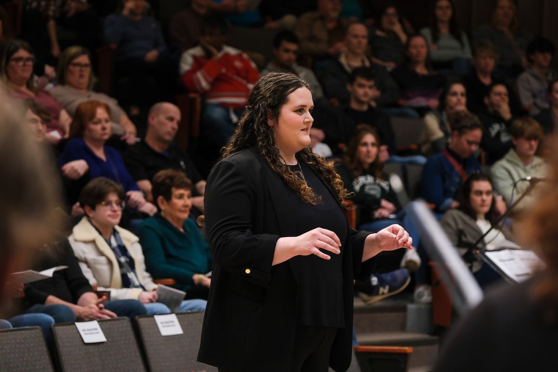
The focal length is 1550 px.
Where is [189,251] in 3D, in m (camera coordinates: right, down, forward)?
(-0.50, 0.36, 8.52)

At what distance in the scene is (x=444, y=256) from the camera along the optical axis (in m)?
2.19

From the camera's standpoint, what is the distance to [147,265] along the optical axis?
8.36 meters

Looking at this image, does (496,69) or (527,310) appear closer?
(527,310)

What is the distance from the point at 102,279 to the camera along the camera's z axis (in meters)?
7.83

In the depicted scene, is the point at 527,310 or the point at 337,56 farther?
the point at 337,56

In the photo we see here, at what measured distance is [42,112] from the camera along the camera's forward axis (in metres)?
8.95

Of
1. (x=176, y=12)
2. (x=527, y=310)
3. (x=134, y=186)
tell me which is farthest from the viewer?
(x=176, y=12)

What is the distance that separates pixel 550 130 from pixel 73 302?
7.25 m

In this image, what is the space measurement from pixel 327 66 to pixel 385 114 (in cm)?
85

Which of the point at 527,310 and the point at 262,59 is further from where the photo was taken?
the point at 262,59

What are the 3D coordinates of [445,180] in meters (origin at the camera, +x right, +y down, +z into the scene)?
(1.22, -0.04, 11.34)

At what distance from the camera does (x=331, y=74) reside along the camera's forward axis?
1330 cm

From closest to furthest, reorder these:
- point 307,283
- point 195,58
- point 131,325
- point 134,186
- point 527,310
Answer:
point 527,310
point 307,283
point 131,325
point 134,186
point 195,58

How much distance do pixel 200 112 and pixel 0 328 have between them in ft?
18.2

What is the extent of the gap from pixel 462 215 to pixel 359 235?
5.61 metres

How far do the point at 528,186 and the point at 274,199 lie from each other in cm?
398

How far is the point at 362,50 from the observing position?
13648 millimetres

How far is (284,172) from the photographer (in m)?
4.41

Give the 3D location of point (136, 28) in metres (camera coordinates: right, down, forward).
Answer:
(-1.14, -1.26, 12.38)

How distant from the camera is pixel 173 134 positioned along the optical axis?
10.3 m

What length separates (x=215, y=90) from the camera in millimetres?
12023

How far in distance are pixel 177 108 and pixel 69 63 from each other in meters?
0.84
